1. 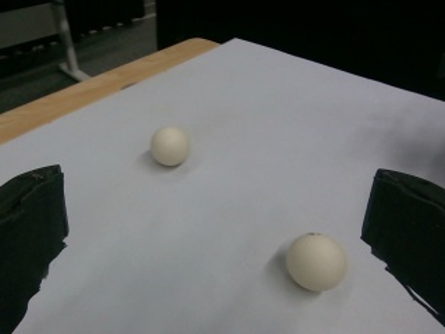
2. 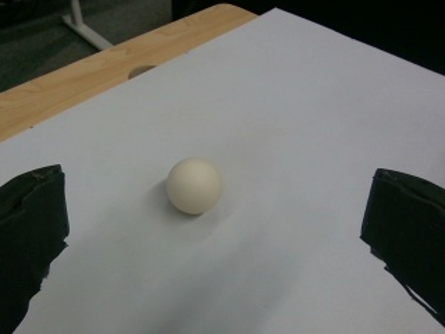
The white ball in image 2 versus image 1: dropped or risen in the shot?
risen
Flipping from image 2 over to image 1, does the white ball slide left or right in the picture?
right
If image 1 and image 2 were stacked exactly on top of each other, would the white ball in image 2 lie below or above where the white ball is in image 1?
above
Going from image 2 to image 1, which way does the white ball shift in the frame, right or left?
right
